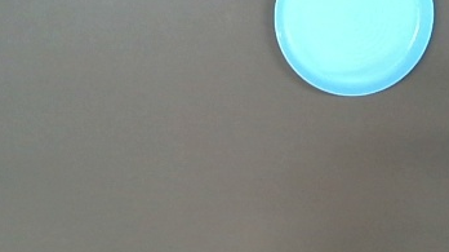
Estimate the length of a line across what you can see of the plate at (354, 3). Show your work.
Physical size ~ 18.3 cm
Edge pixels: (275, 14), (432, 14)
Apparent size = 432 - 275 = 157 px
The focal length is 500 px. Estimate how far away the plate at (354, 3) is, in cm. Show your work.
Distance = focal length * physical size / apparent size = 500 * 18.3 / 157 = 58.3 cm
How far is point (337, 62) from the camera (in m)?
0.605
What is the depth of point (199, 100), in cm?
63.0
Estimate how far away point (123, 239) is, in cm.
67.8
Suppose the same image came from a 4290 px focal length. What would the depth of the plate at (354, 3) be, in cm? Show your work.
Distance = focal length * physical size / apparent size = 4290 * 18.3 / 157 = 500.0 cm
